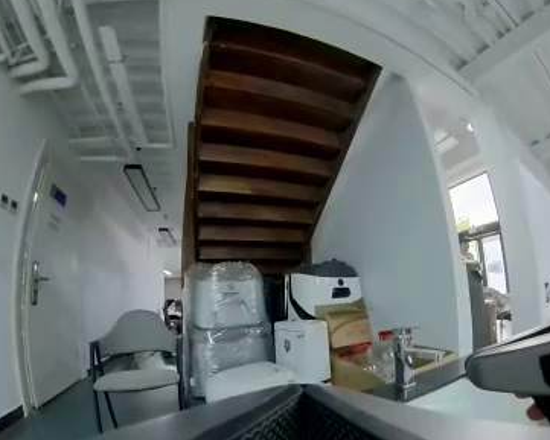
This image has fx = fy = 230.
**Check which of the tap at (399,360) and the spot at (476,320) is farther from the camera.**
the spot at (476,320)

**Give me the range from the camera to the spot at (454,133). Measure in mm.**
around 2439mm

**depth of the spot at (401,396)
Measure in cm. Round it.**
around 43cm

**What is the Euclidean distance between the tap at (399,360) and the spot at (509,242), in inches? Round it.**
around 68in

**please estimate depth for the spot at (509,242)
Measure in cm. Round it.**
around 130cm

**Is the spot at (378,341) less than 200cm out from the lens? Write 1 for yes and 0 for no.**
1

